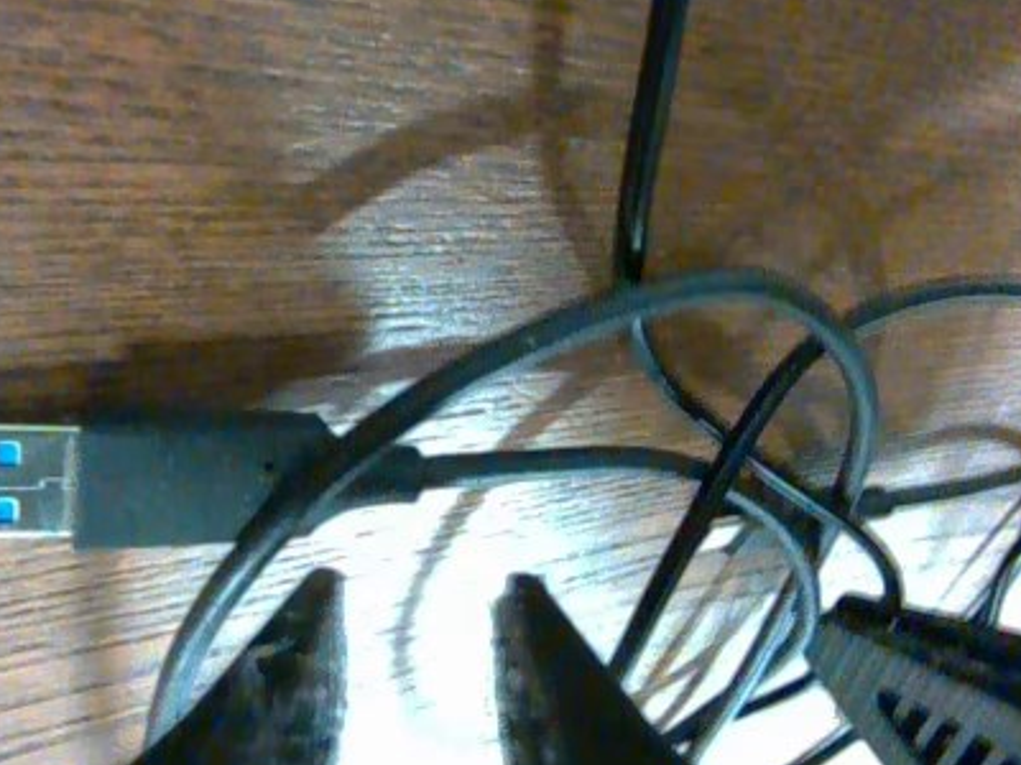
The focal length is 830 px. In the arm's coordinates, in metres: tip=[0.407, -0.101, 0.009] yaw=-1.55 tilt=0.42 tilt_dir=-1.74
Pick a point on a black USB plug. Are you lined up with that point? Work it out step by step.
Black USB plug: at (126, 483)
Going straight down, the gripper lands at: (377, 513)
Offset right in the image ~ -0.029 m
Offset up in the image ~ 0.018 m
Image right, in the arm's axes = (cos(yaw), sin(yaw)) = (cos(-1.55), sin(-1.55)) = (0.021, -1.000)
Image up, in the arm's axes = (-sin(yaw), cos(yaw)) = (1.000, 0.021)
Move = offset right * image right + offset up * image up = -0.029 * (0.021, -1.000) + 0.018 * (1.000, 0.021) = (0.017, 0.029) m
New position = tip + move = (0.407, -0.101) + (0.017, 0.029) = (0.424, -0.072) m
Length of the move = sqrt(0.017**2 + 0.029**2) = 0.034 m
Lined up (within 0.02 m)? 0.034 >= 0.02, so no
